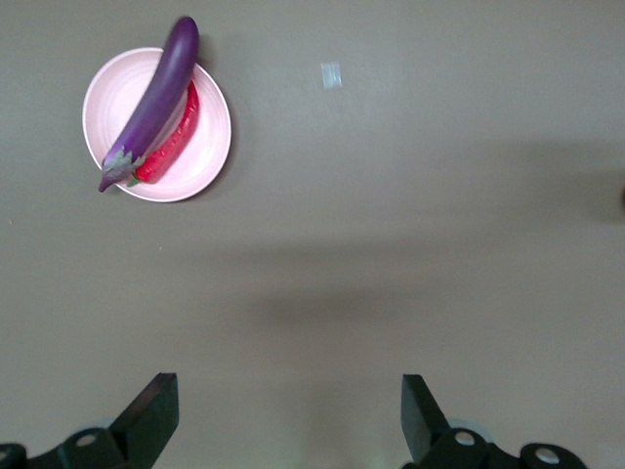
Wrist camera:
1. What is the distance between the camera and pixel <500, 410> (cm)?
61 centimetres
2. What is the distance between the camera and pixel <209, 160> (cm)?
53 centimetres
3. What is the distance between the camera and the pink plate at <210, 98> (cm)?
51 centimetres
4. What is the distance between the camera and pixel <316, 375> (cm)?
60 centimetres
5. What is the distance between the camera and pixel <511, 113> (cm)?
52 centimetres
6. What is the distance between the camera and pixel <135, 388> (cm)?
61 centimetres
